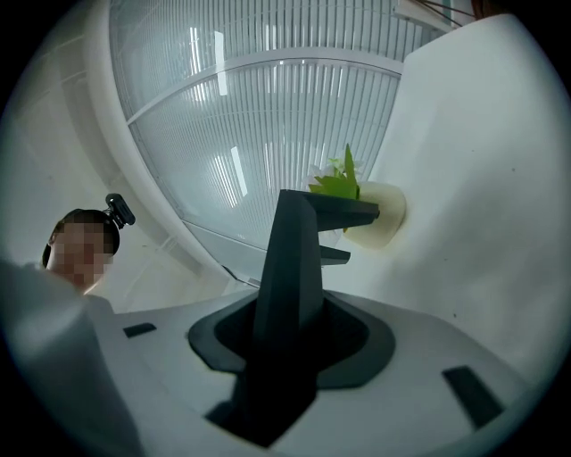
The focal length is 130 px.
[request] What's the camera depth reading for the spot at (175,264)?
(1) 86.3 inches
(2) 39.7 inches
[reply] (1) 86.3 inches
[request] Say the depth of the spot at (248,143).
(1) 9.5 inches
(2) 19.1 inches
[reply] (2) 19.1 inches
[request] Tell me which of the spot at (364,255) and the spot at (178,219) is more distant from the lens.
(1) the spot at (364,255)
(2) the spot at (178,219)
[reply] (2) the spot at (178,219)
